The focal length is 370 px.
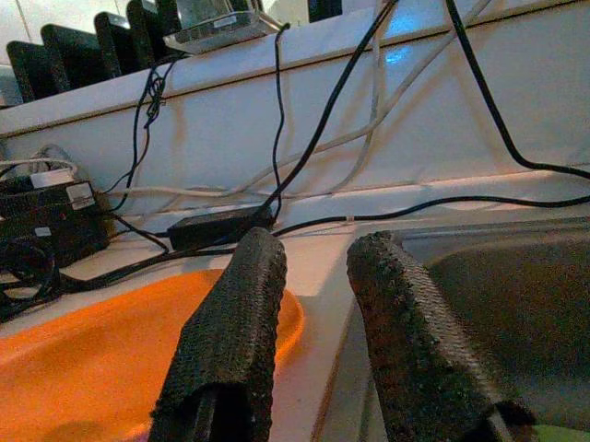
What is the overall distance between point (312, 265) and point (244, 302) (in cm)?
28.9

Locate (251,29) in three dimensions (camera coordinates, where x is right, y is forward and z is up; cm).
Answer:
(-4.8, 40.7, 20.6)

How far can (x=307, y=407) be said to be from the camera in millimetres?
179

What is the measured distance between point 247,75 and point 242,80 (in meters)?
0.011

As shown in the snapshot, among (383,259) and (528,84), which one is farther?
(528,84)

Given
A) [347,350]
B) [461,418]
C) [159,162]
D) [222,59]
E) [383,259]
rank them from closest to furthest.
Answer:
[461,418] < [383,259] < [347,350] < [222,59] < [159,162]

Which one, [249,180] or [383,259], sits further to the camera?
[249,180]

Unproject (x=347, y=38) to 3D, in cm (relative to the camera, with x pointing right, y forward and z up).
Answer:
(5.7, 40.1, 19.4)

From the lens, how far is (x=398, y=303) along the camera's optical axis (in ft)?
0.239

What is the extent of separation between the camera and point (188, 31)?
41.4 cm

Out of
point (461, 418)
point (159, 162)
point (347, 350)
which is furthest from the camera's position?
point (159, 162)

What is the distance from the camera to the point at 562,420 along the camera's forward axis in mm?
322

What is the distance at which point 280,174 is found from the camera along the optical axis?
0.471 m

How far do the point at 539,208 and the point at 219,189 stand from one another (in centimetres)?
38.3

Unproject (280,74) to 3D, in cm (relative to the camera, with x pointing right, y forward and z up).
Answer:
(-1.7, 44.0, 17.0)

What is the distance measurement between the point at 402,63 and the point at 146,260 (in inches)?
14.21

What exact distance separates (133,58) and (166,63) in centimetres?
15.2

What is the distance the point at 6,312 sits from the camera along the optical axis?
35.6 centimetres

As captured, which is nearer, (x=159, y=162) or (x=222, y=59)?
(x=222, y=59)

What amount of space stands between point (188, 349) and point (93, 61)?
708 mm

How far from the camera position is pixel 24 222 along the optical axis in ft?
1.593

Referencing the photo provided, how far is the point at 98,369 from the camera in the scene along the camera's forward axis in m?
0.249

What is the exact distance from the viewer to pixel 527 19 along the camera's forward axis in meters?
0.355
